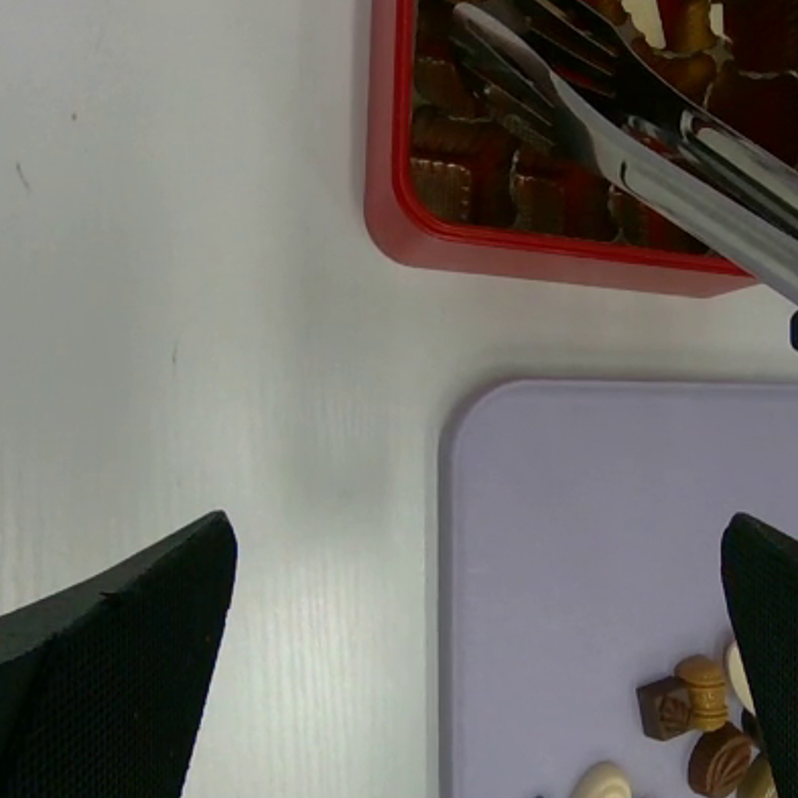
How far into the scene is the lilac tray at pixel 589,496, counting from the camera? Roughly is fine.
=> 0.36 m.
Give me the fingertip distance to the chocolate at pixel 721,756. Roughly is fine.
=> 0.28 m.
how much do we shift the wrist sideways to center the fingers on the lilac tray
Roughly is fine.
=> Right: 0.05 m.
